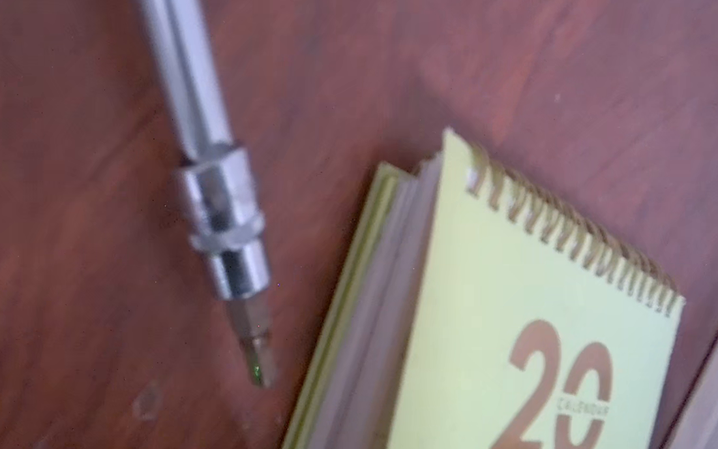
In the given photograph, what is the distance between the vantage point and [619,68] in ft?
0.510

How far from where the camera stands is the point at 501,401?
0.373ft

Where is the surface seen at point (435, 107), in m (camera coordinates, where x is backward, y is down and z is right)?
(-0.104, -0.023, 0.015)

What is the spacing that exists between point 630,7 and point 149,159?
0.473 ft

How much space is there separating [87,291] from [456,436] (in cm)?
8.3

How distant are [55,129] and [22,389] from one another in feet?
0.123

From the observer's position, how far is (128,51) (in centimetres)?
5.8

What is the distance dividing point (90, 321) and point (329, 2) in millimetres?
65

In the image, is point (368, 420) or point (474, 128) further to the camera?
point (474, 128)

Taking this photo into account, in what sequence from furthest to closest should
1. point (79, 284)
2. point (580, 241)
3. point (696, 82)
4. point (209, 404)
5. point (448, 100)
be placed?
point (696, 82), point (580, 241), point (448, 100), point (209, 404), point (79, 284)

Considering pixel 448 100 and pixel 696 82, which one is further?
pixel 696 82

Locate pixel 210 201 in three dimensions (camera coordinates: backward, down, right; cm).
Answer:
(-5.9, -0.3, -2.1)

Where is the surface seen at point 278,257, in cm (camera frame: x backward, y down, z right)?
(-8.3, 0.6, -1.6)

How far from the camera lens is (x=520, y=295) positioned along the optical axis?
0.116 metres

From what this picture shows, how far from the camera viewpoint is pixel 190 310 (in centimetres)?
7.2

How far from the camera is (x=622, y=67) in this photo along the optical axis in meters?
0.156

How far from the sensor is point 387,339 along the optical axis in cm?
9.1

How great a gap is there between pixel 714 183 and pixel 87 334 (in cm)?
26.0

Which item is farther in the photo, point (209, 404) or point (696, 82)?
point (696, 82)

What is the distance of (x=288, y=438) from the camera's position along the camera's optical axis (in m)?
0.093

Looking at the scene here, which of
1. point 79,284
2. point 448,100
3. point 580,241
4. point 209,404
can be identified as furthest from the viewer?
point 580,241

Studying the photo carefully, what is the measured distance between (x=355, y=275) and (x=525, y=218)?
0.144 feet

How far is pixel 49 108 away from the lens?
0.173ft
